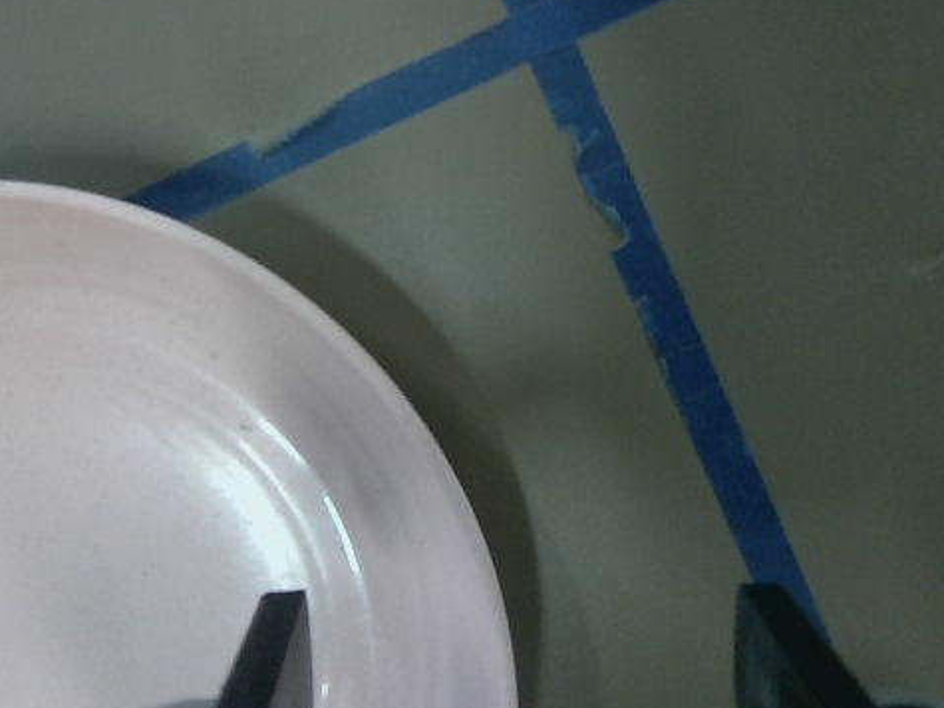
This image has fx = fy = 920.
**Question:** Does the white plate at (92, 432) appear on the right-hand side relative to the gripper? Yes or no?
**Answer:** no

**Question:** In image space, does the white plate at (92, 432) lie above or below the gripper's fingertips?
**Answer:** above

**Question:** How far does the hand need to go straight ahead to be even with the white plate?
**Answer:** 0.037 metres

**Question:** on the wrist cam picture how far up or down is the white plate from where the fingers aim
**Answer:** 0.025 metres up

